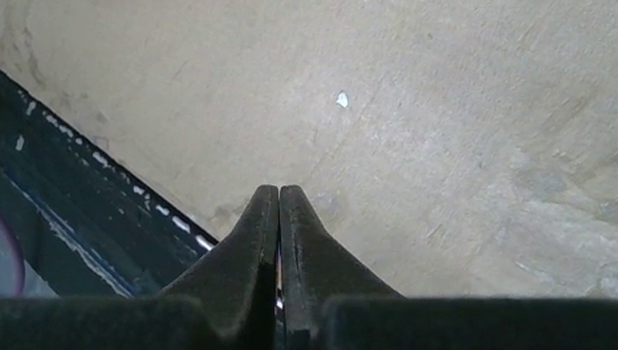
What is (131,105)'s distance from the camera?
30.9 cm

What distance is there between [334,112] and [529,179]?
0.080m

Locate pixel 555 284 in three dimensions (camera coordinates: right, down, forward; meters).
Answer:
(0.083, 0.037, 0.201)

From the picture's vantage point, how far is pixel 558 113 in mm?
189

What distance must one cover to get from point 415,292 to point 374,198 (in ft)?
0.132

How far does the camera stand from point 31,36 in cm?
35.3

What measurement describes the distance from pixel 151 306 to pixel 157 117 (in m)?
0.277

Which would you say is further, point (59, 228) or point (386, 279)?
point (59, 228)

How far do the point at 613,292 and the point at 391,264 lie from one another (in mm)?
79

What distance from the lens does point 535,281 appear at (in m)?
0.205

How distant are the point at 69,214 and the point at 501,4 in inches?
11.10

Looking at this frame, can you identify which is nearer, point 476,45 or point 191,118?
point 476,45

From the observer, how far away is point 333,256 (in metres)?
0.097

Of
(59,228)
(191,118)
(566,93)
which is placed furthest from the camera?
(59,228)

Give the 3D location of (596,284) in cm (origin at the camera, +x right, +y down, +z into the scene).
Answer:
(9.3, 3.5, 19.3)

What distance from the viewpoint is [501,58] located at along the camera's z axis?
195 mm

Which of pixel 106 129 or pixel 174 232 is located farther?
pixel 106 129

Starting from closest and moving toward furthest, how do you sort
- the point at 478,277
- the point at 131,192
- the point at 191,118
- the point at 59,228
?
the point at 478,277
the point at 191,118
the point at 131,192
the point at 59,228

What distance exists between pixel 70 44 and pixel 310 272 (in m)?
0.294

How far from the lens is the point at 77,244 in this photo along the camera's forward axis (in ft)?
1.158

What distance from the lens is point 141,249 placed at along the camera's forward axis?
1.056 ft

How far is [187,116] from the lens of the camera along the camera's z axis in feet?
0.939

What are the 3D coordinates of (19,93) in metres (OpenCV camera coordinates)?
(-0.192, -0.054, 0.369)
